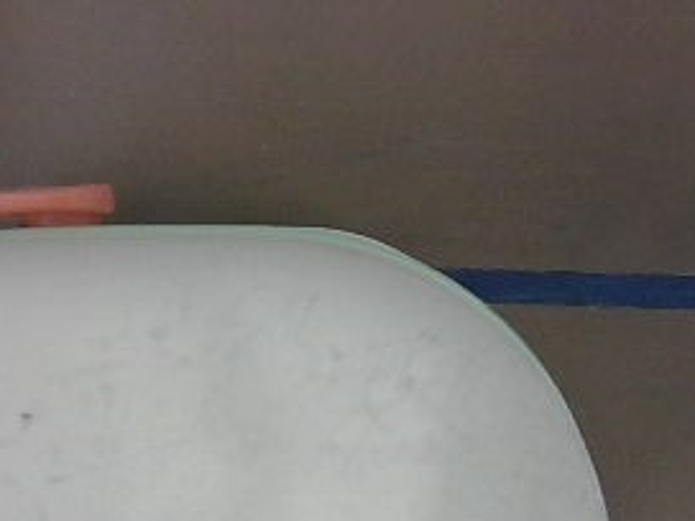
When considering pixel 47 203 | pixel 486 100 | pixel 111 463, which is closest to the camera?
pixel 111 463

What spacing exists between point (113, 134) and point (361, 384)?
0.202m

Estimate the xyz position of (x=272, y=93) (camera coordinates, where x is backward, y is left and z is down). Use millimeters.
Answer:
(-354, 22, -49)

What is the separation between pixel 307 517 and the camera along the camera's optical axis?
174 millimetres

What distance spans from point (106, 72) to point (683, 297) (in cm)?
18.4

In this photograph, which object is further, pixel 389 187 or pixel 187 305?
pixel 389 187

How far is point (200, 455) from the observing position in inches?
6.86

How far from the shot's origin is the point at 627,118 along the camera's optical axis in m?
0.352

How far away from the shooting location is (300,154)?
1.165 feet

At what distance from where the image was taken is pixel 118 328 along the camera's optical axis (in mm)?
177

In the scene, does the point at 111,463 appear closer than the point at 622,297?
Yes

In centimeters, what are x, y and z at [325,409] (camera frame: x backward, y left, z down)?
(-17.5, 0.3, 2.2)

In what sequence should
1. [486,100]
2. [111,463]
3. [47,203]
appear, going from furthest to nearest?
[486,100] > [47,203] > [111,463]

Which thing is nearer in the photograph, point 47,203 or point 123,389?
point 123,389

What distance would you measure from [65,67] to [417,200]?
110 millimetres

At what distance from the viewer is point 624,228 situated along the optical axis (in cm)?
35.4

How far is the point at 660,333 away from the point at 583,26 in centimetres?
9.4

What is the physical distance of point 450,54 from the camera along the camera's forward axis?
35.2cm

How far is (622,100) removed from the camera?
35.1cm

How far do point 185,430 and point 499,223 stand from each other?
196 mm

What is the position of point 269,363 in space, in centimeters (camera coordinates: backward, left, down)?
(-17.6, 1.2, 1.5)

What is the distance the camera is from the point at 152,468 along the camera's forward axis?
174 mm

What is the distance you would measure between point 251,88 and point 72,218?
14.4 centimetres
